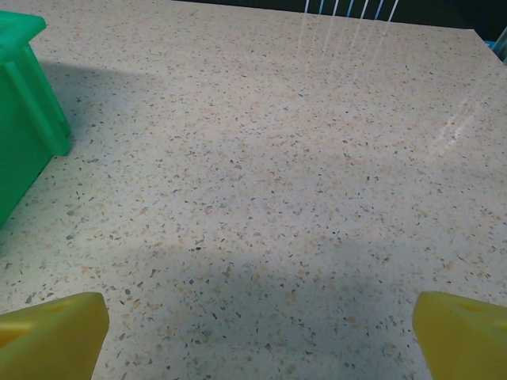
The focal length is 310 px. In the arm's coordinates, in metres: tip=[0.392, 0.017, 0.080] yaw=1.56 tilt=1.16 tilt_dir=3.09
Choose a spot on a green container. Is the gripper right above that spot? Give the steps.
Green container: at (34, 126)
Where the gripper would land: (245, 360)
Error right in the picture ≈ -0.134 m
Error up in the picture ≈ 0.121 m
Picture right, in the arm's axes = (cos(yaw), sin(yaw)) = (cos(1.56), sin(1.56)) = (0.011, 1.000)
Picture up, in the arm's axes = (-sin(yaw), cos(yaw)) = (-1.000, 0.011)
Move = error right * picture right + error up * picture up = -0.134 * (0.011, 1.000) + 0.121 * (-1.000, 0.011) = (-0.122, -0.133) m
Goal = tip + move = (0.392, 0.017) + (-0.122, -0.133) = (0.270, -0.116) m
Distance to move = sqrt((-0.122)^2 + (-0.133)^2) = 0.180 m
Lined up (within 0.02 m)? 0.180 >= 0.02, so no
